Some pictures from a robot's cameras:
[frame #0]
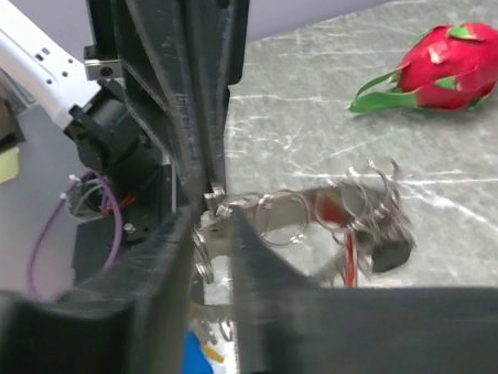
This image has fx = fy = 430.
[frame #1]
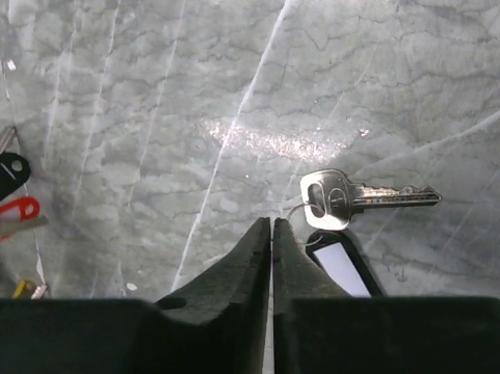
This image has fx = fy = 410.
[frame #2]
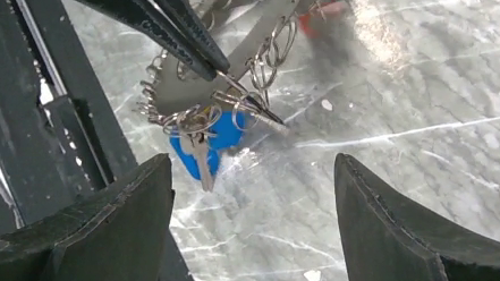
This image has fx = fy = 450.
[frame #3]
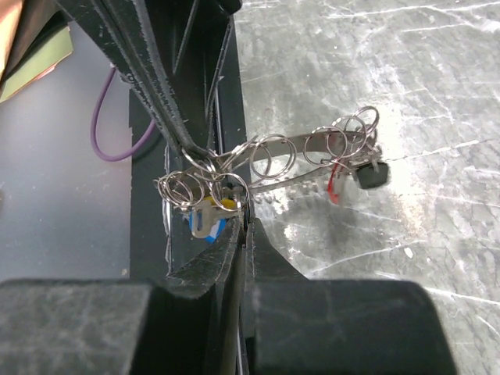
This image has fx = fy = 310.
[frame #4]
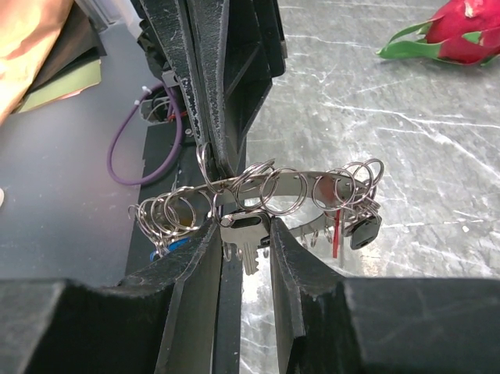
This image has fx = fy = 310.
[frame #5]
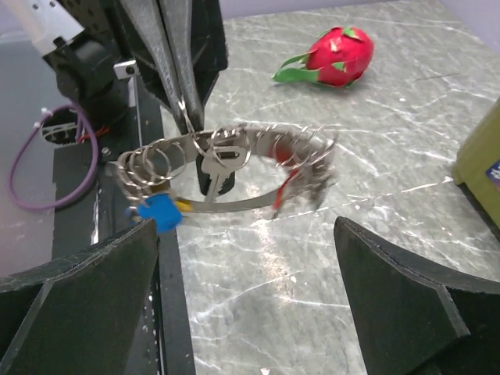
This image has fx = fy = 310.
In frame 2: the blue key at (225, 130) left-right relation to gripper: Left
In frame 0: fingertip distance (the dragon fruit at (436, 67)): 0.42 meters
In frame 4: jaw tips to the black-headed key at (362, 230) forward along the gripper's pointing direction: 0.02 meters
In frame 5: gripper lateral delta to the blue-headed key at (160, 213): 0.04 meters left
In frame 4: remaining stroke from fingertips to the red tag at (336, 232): 0.02 meters
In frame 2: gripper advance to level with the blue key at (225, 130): 0.09 meters
